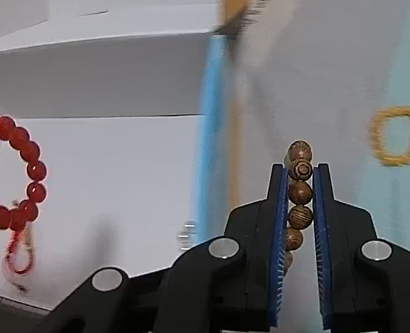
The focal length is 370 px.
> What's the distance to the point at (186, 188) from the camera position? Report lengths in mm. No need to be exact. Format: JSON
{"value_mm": 373}
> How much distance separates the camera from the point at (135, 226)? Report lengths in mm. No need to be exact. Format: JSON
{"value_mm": 368}
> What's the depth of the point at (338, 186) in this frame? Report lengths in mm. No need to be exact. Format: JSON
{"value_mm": 335}
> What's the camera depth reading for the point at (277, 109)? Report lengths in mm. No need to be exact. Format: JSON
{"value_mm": 387}
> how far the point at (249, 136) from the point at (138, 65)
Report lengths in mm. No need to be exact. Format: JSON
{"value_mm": 133}
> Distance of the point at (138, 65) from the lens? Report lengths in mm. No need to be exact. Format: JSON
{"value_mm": 347}
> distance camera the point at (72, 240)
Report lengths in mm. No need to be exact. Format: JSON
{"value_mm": 378}
